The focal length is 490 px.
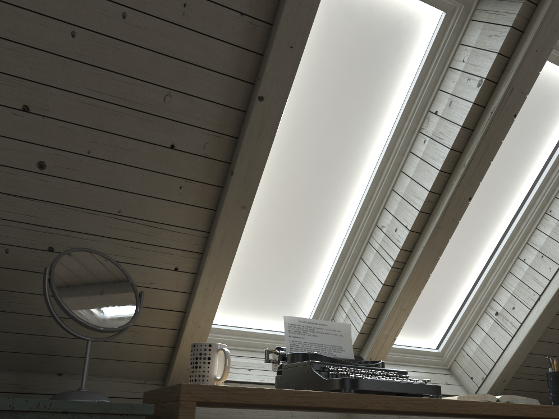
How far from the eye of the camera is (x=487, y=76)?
50.4 inches

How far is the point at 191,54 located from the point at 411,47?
2.29 ft

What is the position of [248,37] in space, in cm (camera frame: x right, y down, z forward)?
(-6, -35, 108)

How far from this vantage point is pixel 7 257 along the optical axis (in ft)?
3.69

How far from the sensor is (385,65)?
4.81 feet

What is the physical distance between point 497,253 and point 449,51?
80 cm

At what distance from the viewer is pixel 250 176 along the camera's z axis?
45.9 inches

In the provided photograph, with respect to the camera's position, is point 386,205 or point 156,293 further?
point 386,205

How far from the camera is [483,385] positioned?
1.81m

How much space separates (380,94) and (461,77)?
23 centimetres

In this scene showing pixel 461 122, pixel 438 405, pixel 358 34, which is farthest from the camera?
pixel 358 34

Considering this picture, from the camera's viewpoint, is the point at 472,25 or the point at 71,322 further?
the point at 472,25

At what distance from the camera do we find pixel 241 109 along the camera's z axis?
44.9 inches

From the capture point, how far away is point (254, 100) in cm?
110

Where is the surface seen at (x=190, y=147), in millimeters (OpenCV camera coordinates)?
(-200, -138, 1141)

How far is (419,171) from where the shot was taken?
144 cm

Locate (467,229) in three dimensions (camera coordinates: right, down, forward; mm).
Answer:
(688, 75, 1810)

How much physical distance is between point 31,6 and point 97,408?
0.73 metres

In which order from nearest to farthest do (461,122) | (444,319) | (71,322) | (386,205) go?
(71,322) < (461,122) < (386,205) < (444,319)

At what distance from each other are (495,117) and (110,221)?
0.98 meters

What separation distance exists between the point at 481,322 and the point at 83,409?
5.18ft

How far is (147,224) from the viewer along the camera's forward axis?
3.89ft

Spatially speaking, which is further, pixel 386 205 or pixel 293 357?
pixel 386 205
